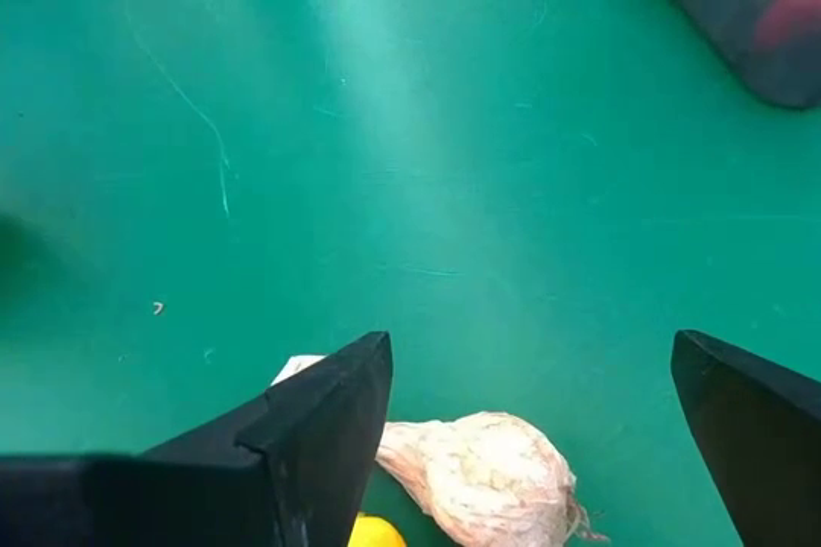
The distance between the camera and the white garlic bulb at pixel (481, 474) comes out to 5.3 inches.
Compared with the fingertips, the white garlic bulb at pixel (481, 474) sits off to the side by 0.4 inches to the left.
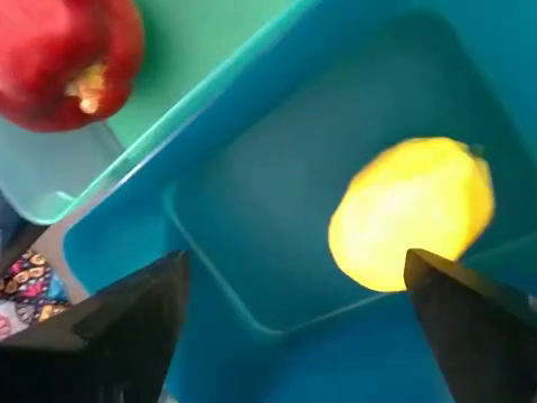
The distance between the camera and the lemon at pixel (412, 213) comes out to 4.9 inches.
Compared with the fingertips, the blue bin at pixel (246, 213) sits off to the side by 0.9 inches to the left.
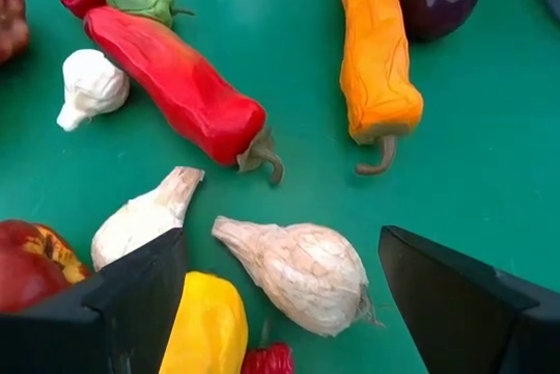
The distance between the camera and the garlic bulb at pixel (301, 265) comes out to 5.1 inches.
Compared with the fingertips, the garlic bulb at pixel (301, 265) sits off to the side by 0.4 inches to the right.
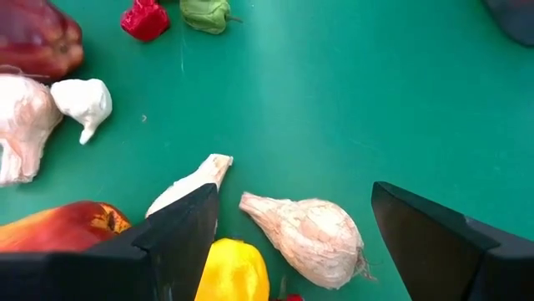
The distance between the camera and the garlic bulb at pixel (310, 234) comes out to 5.2 inches.
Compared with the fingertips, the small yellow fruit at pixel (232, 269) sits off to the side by 1.0 inches to the left.
